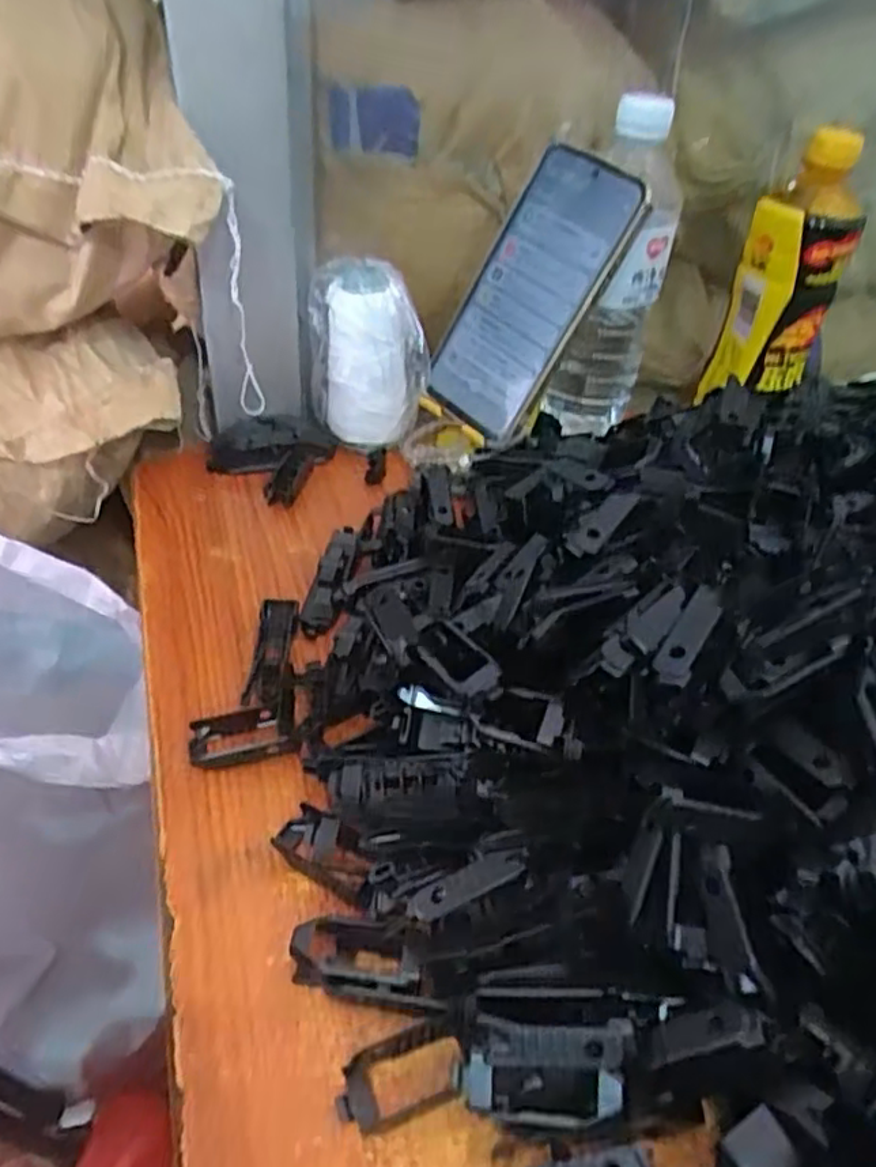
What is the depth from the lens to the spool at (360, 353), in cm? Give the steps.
Opposite edges: (364, 257), (372, 451)
True size parallel to the image plane ≈ 12.7 cm
Size in pixels = √((372 - 364)² + (451 - 257)²) = 194 px
Focal length ≈ 790 px
Depth = focal length × true size / size in pixels = 790 × 12.7 / 194 = 51.7 cm
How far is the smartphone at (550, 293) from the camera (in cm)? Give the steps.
Opposite edges: (608, 162), (460, 420)
True size parallel to the image plane ≈ 18.2 cm
Size in pixels = √((608 - 460)² + (420 - 162)²) = 297 px
Depth = focal length × true size / size in pixels = 790 × 18.2 / 297 = 48.4 cm
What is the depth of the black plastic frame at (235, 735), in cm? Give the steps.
Opposite edges: (188, 754), (292, 730)
True size parallel to the image plane ≈ 4.7 cm
Size in pixels = √((292 - 188)² + (754 - 730)²) = 107 px
Depth = focal length × true size / size in pixels = 790 × 4.7 / 107 = 34.7 cm
